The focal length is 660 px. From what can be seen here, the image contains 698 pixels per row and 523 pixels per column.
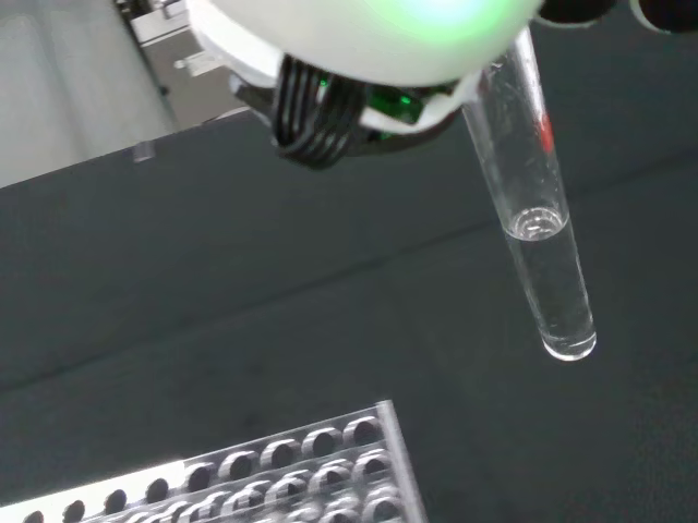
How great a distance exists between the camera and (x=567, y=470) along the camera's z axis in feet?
1.35

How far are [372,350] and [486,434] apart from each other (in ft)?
0.36

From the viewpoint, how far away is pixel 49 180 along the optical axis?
2.560 feet

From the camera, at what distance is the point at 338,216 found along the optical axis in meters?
0.63

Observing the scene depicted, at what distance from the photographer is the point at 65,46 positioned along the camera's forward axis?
1603 millimetres

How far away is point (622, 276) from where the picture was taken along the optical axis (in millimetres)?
516

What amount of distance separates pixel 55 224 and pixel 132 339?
8.77 inches

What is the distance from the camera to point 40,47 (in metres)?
1.61

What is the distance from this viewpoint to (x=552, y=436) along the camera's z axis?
0.43 metres

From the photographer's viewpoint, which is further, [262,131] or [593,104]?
[262,131]

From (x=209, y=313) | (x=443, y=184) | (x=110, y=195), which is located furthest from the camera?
(x=110, y=195)

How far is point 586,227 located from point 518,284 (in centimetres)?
8.7

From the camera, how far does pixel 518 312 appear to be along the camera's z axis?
0.51 m

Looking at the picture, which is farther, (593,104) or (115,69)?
(115,69)

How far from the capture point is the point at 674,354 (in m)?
0.46

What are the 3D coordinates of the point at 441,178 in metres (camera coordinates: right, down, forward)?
(0.087, -0.082, 0.647)

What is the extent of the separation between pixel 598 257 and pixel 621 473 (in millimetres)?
188

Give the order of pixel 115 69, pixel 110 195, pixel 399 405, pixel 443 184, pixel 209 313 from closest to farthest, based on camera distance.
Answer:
1. pixel 399 405
2. pixel 209 313
3. pixel 443 184
4. pixel 110 195
5. pixel 115 69

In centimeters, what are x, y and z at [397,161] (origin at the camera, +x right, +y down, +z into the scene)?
(4.6, -10.3, 67.9)

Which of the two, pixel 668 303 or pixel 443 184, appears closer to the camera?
pixel 668 303

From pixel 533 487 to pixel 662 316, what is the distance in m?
0.17

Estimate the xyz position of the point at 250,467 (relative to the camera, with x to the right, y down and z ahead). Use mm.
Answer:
(-67, 135, 438)

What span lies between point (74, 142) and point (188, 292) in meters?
0.99
